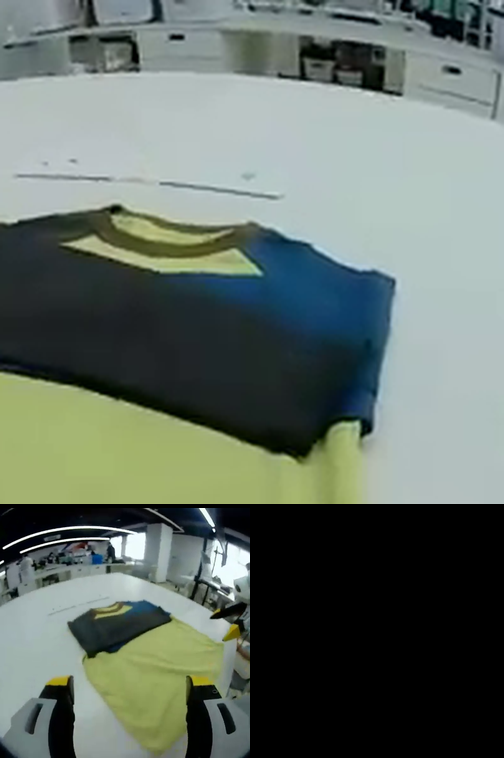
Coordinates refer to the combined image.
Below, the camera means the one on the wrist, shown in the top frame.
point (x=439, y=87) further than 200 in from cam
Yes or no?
No.
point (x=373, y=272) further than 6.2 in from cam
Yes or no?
Yes.
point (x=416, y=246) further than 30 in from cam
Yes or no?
No.
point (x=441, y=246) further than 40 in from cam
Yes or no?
No.
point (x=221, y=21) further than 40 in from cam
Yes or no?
Yes.
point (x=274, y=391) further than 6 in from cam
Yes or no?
Yes.
